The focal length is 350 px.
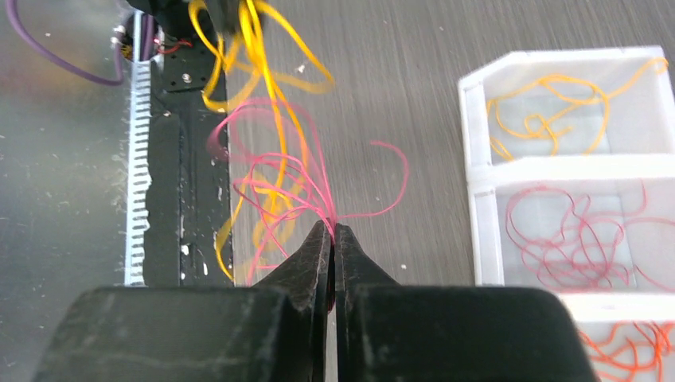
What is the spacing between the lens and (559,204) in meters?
0.376

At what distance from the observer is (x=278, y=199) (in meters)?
0.406

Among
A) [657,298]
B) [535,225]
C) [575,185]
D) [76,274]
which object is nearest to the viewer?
[657,298]

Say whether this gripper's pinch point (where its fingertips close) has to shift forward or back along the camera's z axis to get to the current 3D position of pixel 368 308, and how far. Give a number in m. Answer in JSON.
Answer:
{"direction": "back", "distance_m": 0.115}

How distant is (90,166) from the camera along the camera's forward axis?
0.432 metres

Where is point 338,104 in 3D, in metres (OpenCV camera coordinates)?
(-0.001, -0.109, 0.429)

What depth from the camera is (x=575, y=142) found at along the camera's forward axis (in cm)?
39.1

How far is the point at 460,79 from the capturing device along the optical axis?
387 millimetres

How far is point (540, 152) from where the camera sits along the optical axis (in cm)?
39.2

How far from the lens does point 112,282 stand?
0.395m

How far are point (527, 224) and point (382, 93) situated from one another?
22.6cm

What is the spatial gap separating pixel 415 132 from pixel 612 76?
0.205 metres

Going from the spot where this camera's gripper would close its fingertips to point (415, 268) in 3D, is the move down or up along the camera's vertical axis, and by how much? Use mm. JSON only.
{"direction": "down", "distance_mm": 67}

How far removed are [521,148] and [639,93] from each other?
0.116m

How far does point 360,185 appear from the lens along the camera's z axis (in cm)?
40.3

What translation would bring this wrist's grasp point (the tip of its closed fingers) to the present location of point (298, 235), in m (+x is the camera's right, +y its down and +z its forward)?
(-0.043, 0.032, 0.244)

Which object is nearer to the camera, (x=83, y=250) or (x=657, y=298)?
(x=657, y=298)

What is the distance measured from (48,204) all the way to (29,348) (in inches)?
6.49

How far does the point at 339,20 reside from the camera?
45.8 centimetres

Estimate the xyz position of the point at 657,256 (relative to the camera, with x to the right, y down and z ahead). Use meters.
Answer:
(0.299, 0.061, 0.321)

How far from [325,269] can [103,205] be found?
43.1 centimetres

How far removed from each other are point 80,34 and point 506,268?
0.636 meters

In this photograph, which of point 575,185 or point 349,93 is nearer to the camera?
point 575,185

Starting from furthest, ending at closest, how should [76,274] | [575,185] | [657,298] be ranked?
[76,274] > [575,185] > [657,298]

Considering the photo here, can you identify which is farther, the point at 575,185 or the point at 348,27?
the point at 348,27

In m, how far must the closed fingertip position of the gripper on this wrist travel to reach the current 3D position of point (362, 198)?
0.251

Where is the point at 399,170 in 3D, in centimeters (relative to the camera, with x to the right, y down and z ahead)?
(7.1, -2.5, 40.3)
